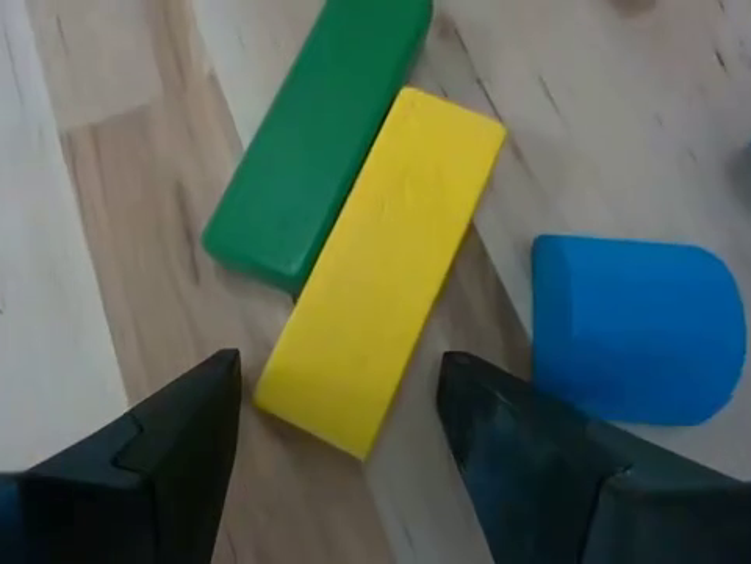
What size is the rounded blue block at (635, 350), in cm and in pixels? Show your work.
Real size: about 3.3 cm
Edges: (630, 421), (643, 241)
Size in the image = sqrt((643 - 630)^2 + (421 - 241)^2) = 180 px
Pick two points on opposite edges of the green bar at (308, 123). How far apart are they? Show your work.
Real size: about 2.3 cm
Edges: (272, 105), (367, 153)
Size in the image = sqrt((367 - 272)^2 + (153 - 105)^2) = 106 px
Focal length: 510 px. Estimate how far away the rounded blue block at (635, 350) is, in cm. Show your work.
Depth = focal length * real size / size in the image = 510 * 3.3 / 180 = 9.3 cm
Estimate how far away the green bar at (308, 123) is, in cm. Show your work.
Depth = focal length * real size / size in the image = 510 * 2.3 / 106 = 11.1 cm
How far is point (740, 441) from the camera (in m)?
0.10
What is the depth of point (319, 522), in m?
0.10
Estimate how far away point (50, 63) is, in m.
0.13
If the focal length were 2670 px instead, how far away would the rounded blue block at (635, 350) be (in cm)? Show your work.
Depth = focal length * real size / size in the image = 2670 * 3.3 / 180 = 49.0 cm
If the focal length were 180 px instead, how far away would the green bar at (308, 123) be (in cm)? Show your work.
Depth = focal length * real size / size in the image = 180 * 2.3 / 106 = 3.9 cm
